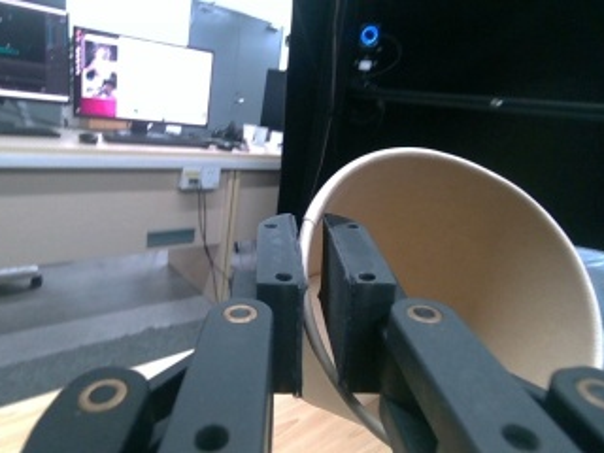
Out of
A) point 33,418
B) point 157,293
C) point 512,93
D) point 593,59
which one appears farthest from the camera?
point 157,293

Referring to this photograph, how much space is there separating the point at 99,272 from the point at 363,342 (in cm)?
227.9

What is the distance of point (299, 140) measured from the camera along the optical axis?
5.163ft

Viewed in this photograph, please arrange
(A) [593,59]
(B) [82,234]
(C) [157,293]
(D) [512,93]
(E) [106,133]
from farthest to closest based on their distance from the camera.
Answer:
(C) [157,293] → (E) [106,133] → (B) [82,234] → (D) [512,93] → (A) [593,59]

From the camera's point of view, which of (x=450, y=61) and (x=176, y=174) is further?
(x=176, y=174)

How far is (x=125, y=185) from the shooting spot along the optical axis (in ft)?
4.823

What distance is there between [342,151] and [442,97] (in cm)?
44.3

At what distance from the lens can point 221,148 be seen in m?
1.827

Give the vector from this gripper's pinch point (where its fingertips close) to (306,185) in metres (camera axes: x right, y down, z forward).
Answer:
(0.014, -0.170, 1.540)

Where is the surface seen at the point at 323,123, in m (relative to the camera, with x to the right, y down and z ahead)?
(0.078, -0.391, 1.570)

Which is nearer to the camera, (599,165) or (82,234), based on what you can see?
(599,165)

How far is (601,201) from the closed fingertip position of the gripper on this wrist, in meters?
1.230

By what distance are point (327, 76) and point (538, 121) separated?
2.319 feet

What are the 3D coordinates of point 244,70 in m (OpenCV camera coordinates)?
(-0.719, -1.916, 4.991)

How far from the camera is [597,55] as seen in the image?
41.91 inches

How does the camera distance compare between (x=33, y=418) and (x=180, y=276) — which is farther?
(x=180, y=276)

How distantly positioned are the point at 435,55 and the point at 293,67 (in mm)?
472

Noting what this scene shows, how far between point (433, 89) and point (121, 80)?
123.5cm

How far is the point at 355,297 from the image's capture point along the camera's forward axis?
0.079 meters

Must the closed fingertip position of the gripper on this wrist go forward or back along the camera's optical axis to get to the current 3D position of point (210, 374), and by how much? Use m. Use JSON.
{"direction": "back", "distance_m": 0.057}

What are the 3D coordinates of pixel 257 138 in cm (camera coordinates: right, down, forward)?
(-24.5, -47.3, 220.0)

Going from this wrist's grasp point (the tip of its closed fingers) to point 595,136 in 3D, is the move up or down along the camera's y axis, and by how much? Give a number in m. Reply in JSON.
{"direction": "up", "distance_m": 0.231}

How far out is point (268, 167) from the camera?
1859 millimetres

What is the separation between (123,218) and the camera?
1.505 meters

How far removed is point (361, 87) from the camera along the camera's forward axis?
5.165 feet

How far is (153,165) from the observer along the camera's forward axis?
1.508 meters

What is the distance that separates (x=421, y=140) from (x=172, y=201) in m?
0.967
